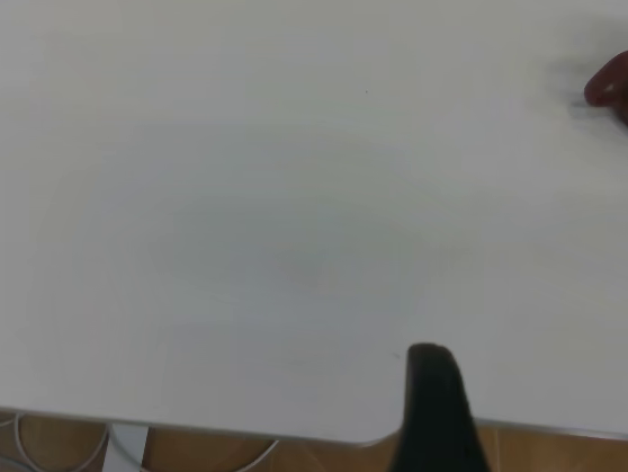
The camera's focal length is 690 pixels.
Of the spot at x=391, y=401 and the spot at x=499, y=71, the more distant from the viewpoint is the spot at x=499, y=71.
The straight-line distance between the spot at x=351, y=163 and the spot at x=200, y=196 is 4.1 inches.
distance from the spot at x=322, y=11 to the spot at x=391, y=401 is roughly 17.7 inches
